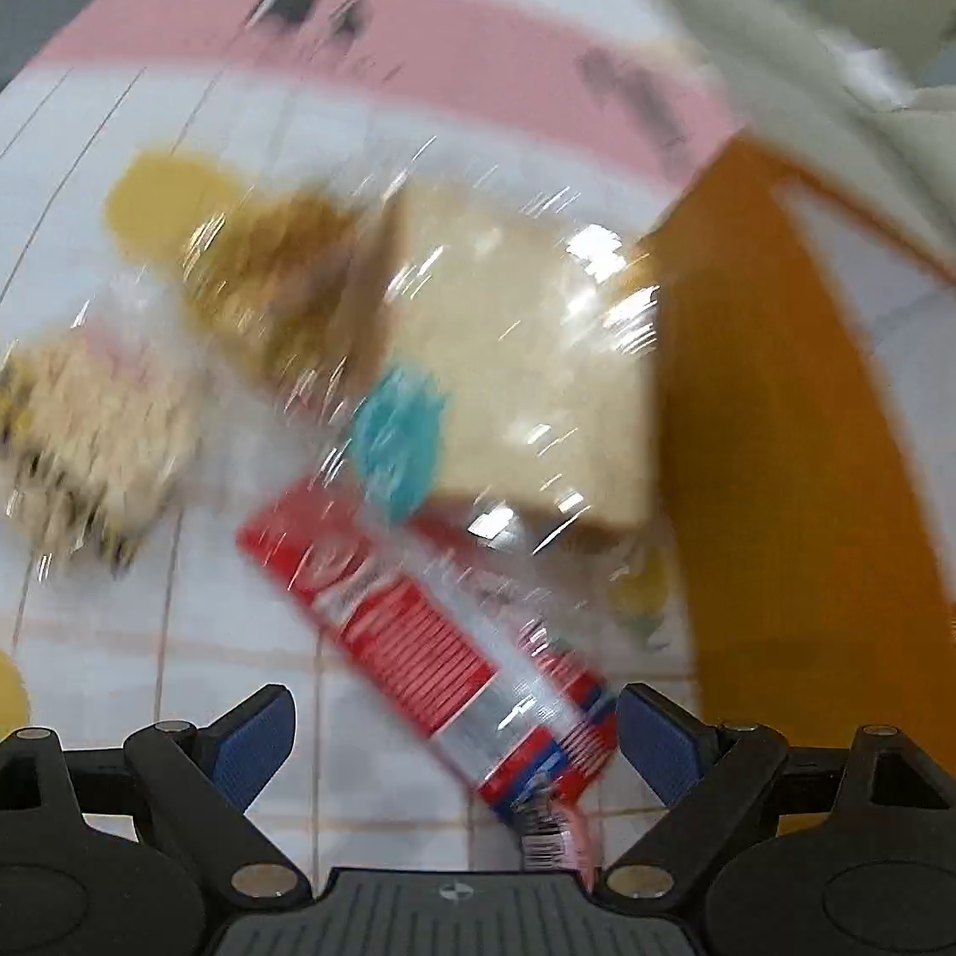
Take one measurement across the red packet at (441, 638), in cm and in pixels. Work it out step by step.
Actual span ≈ 13.1 cm
Endpoints: (292, 489), (587, 784)
Span in pixels = √((587 − 292)² + (784 − 489)²) = 417 px
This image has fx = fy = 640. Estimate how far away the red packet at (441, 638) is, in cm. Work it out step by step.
Distance = focal length × actual span ÷ span in pixels = 640 × 13.1 ÷ 417 = 20.1 cm
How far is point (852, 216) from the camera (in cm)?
22.7
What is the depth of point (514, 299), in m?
0.190
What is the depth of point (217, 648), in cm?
17.5
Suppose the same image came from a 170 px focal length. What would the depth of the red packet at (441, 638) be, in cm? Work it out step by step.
Distance = focal length × actual span ÷ span in pixels = 170 × 13.1 ÷ 417 = 5.3 cm
